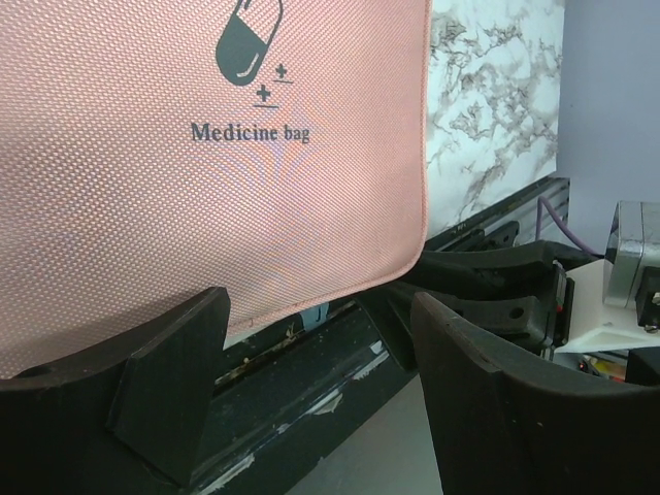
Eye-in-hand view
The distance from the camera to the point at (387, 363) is 41.6 cm.
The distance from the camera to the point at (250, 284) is 16.9 cm.
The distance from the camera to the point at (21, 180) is 10.8 cm.
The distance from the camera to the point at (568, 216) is 72.6 cm.
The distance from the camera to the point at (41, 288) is 11.6 cm.
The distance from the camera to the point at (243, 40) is 14.2 cm.
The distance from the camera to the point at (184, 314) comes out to 11.6 cm.
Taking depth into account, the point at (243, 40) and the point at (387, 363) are 34.5 cm apart.
